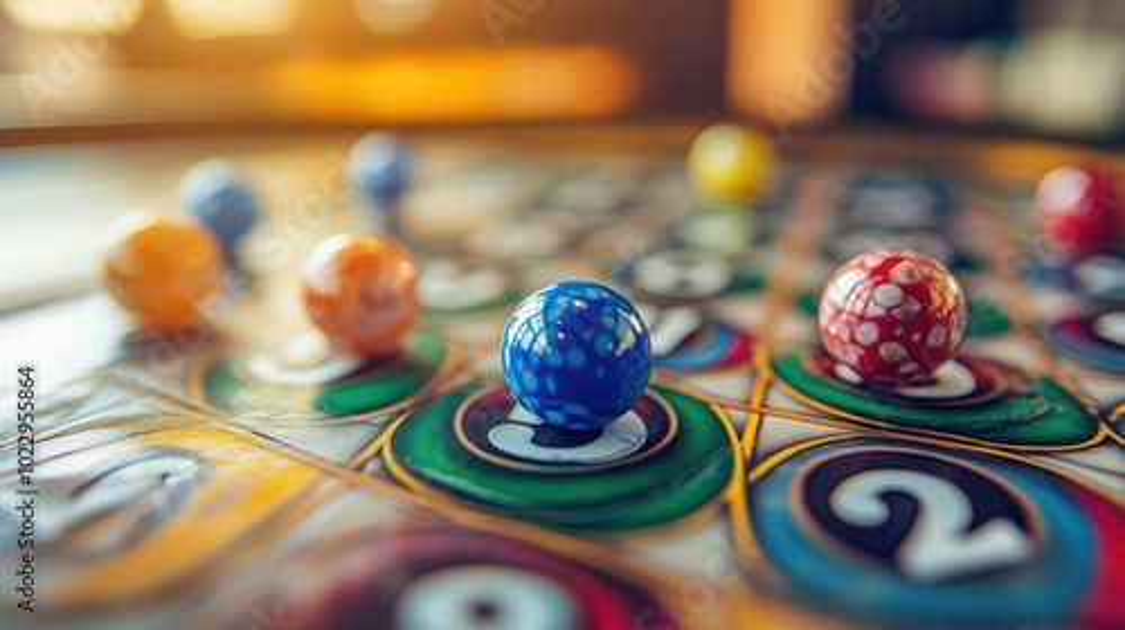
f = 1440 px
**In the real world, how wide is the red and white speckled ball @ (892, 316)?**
0.7 inches.

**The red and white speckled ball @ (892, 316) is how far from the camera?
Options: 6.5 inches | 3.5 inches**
6.5 inches

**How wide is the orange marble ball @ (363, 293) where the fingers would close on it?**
0.6 inches.

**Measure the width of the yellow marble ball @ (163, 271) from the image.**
0.7 inches.

